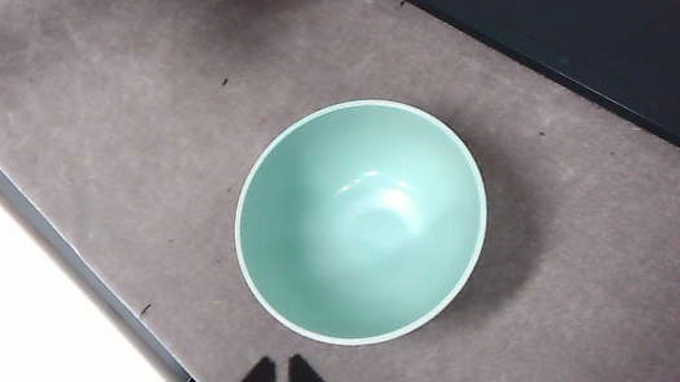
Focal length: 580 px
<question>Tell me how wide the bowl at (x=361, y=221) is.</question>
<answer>around 11.4 cm</answer>
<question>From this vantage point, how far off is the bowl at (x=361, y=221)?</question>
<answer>around 32.4 cm</answer>
